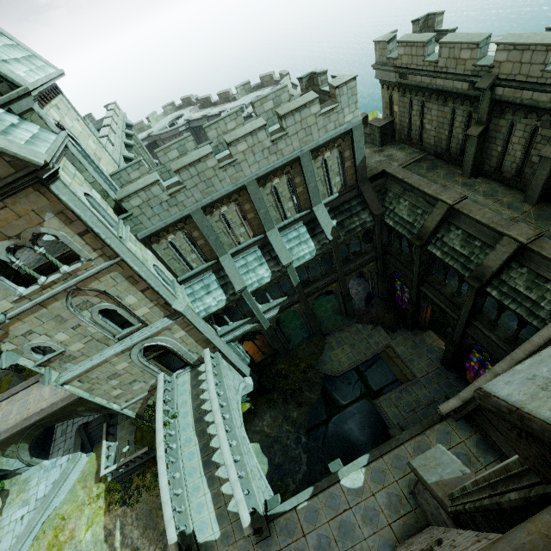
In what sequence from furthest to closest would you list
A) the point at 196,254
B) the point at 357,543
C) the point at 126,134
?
the point at 126,134, the point at 196,254, the point at 357,543

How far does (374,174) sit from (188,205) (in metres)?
11.4

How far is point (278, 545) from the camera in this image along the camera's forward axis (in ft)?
36.6

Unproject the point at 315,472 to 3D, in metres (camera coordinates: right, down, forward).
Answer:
(2.53, 12.42, 17.39)

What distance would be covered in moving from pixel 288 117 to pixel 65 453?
2945 centimetres

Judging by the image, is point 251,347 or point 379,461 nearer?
point 379,461

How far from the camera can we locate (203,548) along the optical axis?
38.8 feet

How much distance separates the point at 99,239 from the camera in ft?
36.0

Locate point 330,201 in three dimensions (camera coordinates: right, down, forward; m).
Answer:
(3.38, -4.55, 17.05)

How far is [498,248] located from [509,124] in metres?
5.90

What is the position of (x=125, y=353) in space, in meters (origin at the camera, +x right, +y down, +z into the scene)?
(-8.16, 4.23, 14.96)

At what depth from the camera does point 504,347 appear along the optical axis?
13.1 m

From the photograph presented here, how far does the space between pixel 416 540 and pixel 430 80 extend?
19.8 metres

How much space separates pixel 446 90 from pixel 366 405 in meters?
19.5

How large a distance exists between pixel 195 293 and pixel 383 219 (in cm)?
1274

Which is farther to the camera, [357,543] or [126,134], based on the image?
[126,134]

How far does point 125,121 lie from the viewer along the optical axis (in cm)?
2623

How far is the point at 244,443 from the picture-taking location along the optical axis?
555 inches

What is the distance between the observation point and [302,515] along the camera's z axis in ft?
37.8

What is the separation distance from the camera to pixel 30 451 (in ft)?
68.2

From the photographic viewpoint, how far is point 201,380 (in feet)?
55.6

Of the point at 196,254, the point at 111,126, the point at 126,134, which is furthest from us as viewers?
the point at 126,134

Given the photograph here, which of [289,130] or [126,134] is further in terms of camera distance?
[126,134]
